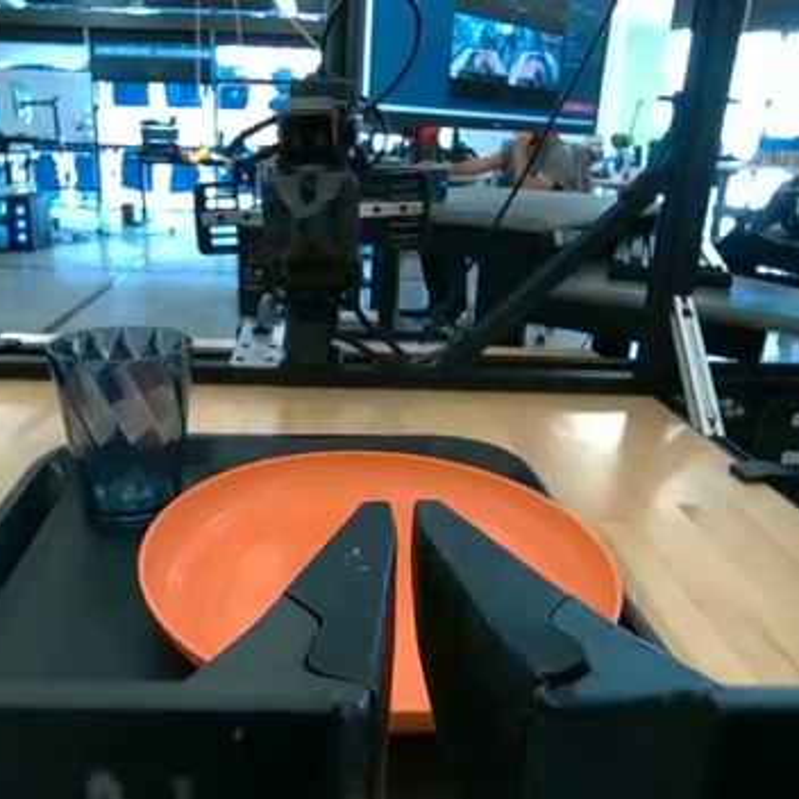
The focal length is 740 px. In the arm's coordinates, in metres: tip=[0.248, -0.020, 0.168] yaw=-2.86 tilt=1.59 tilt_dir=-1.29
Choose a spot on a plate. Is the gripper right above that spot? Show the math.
Plate: at (282, 554)
Spot straight below the gripper: below the image
Gap right in the image ≈ -0.036 m
Gap up in the image ≈ 0.286 m
Image right, in the arm's axes = (cos(yaw), sin(yaw)) = (cos(-2.86), sin(-2.86)) = (-0.961, -0.278)
Image up, in the arm's axes = (-sin(yaw), cos(yaw)) = (0.278, -0.961)
Move = gap right × image right + gap up × image up = -0.036 × (-0.961, -0.278) + 0.286 × (0.278, -0.961) = (0.114, -0.265) m
New position = tip + move = (0.248, -0.020) + (0.114, -0.265) = (0.362, -0.285) m
Distance to move = √(0.114² + (-0.265)²) = 0.288 m
Lined up (within 0.02 m)? 0.288 ≥ 0.02, so no
